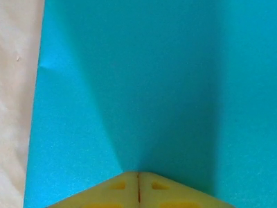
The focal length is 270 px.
The range from the camera to the paper at x=191, y=39 is 7.2 centimetres.
Out of the spot at pixel x=91, y=25 and the spot at pixel x=30, y=136, closest to the camera is the spot at pixel x=91, y=25.
Comparing how far the spot at pixel x=14, y=166 and the spot at pixel x=127, y=187 are from the camera, the farther is the spot at pixel x=14, y=166.
In this photo, of the spot at pixel x=153, y=101 and the spot at pixel x=9, y=27, the more distant one is the spot at pixel x=9, y=27.
The scene depth at the spot at pixel x=17, y=68 is 11.1 centimetres.
